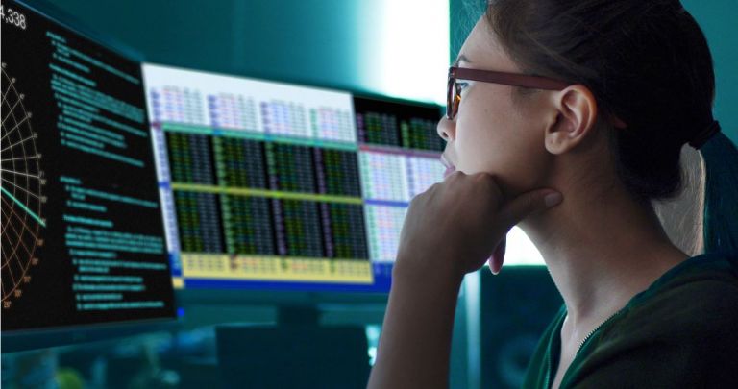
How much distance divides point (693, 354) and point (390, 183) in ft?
2.73

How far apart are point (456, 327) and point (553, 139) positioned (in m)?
0.98

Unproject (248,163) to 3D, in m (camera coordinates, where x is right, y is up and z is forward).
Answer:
(-0.18, 0.05, 1.35)

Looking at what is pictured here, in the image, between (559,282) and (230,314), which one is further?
(230,314)

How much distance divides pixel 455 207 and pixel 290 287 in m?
0.51

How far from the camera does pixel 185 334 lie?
1.35 meters

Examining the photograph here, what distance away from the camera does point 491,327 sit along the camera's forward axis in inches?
67.5

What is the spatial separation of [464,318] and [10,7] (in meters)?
1.13

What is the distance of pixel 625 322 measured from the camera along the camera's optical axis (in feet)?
2.56

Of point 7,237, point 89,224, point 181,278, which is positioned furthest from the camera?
point 181,278

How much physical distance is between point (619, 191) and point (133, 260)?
1.91ft

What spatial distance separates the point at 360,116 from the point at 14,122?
26.5 inches

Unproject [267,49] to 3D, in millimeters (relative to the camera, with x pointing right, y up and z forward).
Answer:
(-178, 255, 1597)

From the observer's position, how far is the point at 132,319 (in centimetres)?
110

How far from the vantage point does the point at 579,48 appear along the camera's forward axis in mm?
885

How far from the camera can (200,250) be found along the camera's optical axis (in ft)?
4.19

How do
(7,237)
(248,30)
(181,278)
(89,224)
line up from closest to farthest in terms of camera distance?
(7,237) → (89,224) → (181,278) → (248,30)

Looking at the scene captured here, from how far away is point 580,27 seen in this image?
88cm

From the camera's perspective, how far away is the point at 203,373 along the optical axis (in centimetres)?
128

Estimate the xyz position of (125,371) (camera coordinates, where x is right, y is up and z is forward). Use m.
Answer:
(-0.34, -0.24, 1.25)

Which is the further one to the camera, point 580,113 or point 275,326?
point 275,326

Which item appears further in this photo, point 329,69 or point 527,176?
point 329,69

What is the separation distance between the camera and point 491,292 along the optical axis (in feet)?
5.76
